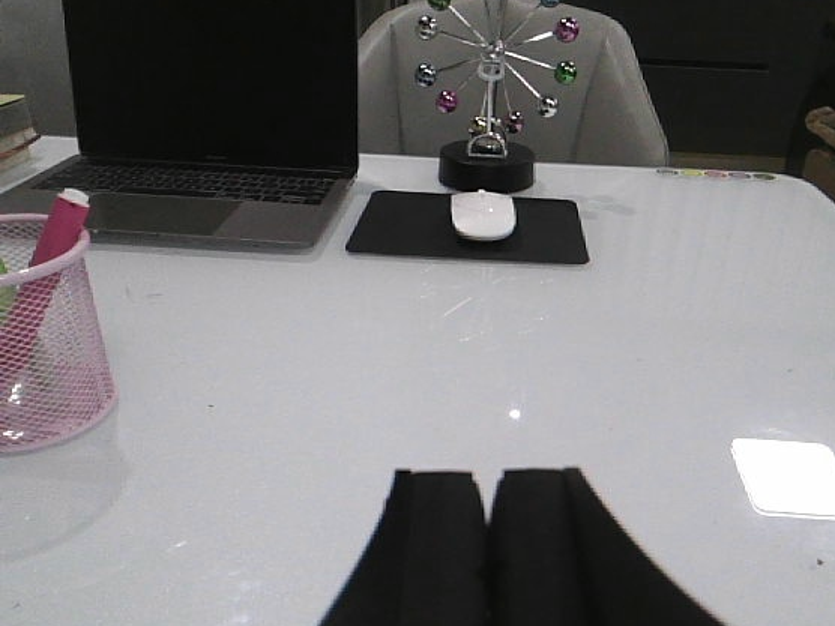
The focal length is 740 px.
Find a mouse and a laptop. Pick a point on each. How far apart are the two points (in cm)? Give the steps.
Mouse: at (482, 215), depth: about 65.2 cm
Laptop: at (215, 89), depth: about 77.2 cm
Gap across the image: about 31.3 cm
Depth gap = 77.2 - 65.2 = 12.0 cm
Total distance = sqrt(gap across the image^2 + depth gap^2) = sqrt(31.3^2 + 12.0^2) = 33.5 cm
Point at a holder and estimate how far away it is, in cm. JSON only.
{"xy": [57, 389], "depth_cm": 38.4}
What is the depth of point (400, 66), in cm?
99.6
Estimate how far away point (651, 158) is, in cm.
91.1
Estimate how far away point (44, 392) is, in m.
0.380
